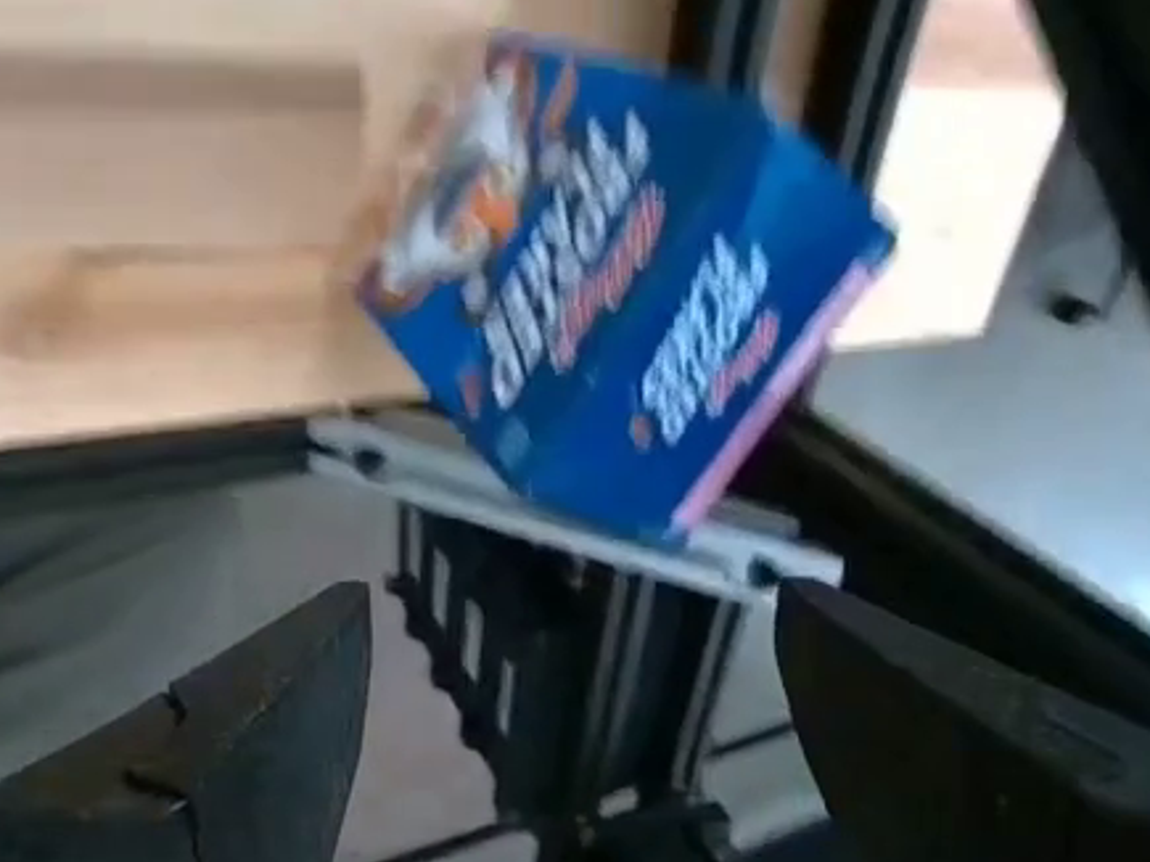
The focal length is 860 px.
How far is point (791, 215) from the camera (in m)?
0.132
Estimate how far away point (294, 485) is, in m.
0.265
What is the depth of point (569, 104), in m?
0.165
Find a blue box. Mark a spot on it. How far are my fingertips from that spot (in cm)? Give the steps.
Where the fingertips would meet: at (587, 612), depth ≈ 10.9 cm
Blue box: at (619, 281), depth ≈ 14.2 cm
Ahead = object depth − fingertip depth = 14.2 − 10.9 = 3.3 cm
Right of the fingertips ≈ 0.9 cm
Down from the fingertips ≈ -4.9 cm
Straight-line distance = √(ahead² + right² + down²) = √(3.3² + 0.9² + (-4.9)²) = 6.0 cm
